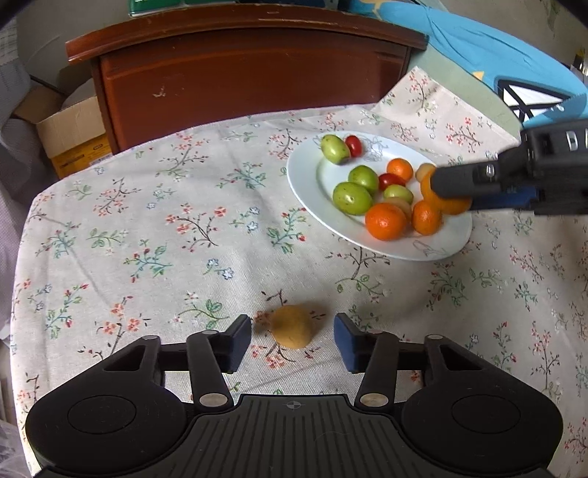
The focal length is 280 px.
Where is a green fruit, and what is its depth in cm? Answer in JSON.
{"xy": [352, 198], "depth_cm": 22.1}
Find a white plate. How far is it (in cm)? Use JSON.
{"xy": [313, 178], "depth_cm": 25.7}
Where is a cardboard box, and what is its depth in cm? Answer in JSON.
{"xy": [72, 135], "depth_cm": 29.3}
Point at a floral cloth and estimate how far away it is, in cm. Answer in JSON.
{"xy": [188, 231], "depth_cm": 21.7}
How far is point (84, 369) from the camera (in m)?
0.133
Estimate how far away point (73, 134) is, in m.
0.295
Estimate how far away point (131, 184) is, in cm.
24.6
